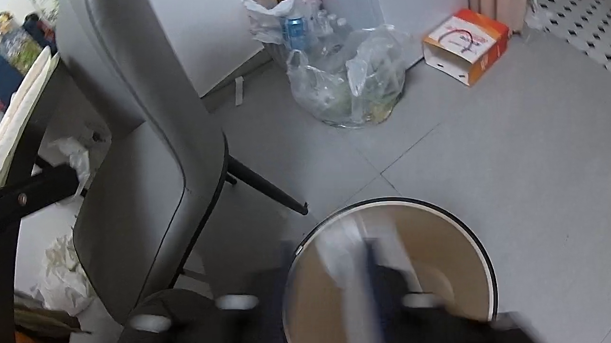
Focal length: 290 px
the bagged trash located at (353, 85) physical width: 34.4 cm
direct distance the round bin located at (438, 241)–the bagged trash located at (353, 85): 53.0 cm
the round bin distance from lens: 33.3 cm
